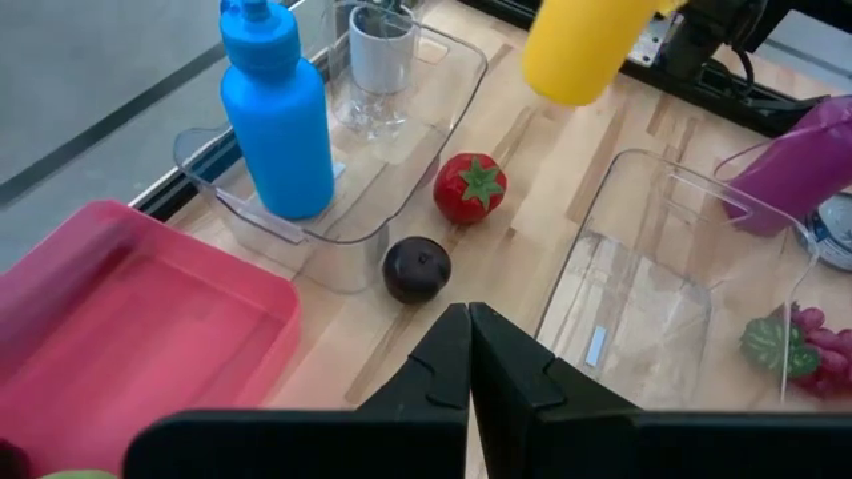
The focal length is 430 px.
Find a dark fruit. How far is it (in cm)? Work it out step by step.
Location: (416, 268)
Edges: (391, 294), (440, 245)
Size in pixels = sqrt((440 - 391)**2 + (294 - 245)**2) = 69 px
True size ~ 5.7 cm
Distance from the camera = focal length * true size / size in pixels = 430 * 5.7 / 69 = 35.5 cm
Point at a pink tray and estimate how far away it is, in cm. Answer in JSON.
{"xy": [149, 325], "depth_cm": 34.4}
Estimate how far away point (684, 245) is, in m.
0.450
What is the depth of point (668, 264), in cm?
43.6
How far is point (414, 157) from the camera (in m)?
0.469
